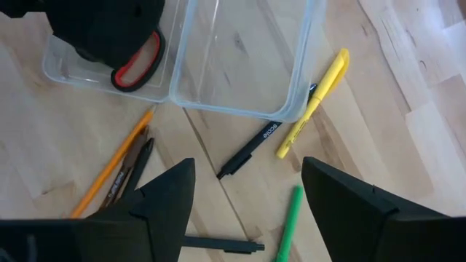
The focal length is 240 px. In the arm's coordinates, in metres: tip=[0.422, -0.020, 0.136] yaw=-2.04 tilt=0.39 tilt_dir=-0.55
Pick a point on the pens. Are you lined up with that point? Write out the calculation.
Pens: at (250, 148)
Going straight down, the gripper lands at: (237, 151)
Offset right in the picture ≈ 0.015 m
Offset up in the picture ≈ 0.003 m
Picture right, in the arm's axes = (cos(yaw), sin(yaw)) = (cos(-2.04), sin(-2.04)) = (-0.452, -0.892)
Picture up, in the arm's axes = (-sin(yaw), cos(yaw)) = (0.892, -0.452)
Move = offset right · picture right + offset up · picture up = 0.015 · (-0.452, -0.892) + 0.003 · (0.892, -0.452) = (-0.004, -0.015) m
New position = tip + move = (0.422, -0.020) + (-0.004, -0.015) = (0.418, -0.035) m
Length of the move = √((-0.004)² + (-0.015)²) = 0.016 m
Lined up (within 0.02 m)? 0.016 < 0.02, so yes
